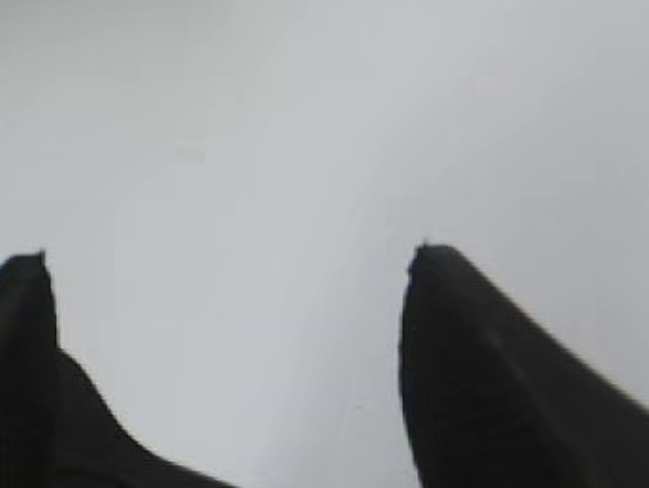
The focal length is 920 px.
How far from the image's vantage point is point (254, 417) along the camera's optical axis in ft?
1.08

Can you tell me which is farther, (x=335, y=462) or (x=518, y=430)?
(x=335, y=462)

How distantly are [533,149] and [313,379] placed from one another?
0.386 feet

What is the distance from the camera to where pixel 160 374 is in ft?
1.10

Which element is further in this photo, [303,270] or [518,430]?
[303,270]

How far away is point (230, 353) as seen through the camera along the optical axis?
1.102 ft

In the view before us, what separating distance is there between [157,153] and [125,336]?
0.238ft

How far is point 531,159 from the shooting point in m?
0.35

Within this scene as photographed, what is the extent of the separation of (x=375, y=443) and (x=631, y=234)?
0.12m

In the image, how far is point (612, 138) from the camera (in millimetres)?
351

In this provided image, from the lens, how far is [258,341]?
1.104ft

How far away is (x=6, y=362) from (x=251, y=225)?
25.5 centimetres

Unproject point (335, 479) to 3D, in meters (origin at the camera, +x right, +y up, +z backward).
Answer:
(0.003, -0.077, -0.322)

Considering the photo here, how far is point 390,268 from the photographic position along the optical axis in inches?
13.45

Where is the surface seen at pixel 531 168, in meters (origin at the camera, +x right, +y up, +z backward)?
(0.076, 0.028, -0.349)

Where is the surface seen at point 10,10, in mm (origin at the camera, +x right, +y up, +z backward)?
(-137, 101, -386)

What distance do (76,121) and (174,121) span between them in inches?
1.62

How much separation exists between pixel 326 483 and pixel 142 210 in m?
0.12

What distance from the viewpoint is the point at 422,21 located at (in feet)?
1.22

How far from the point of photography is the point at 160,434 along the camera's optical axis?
0.33 meters
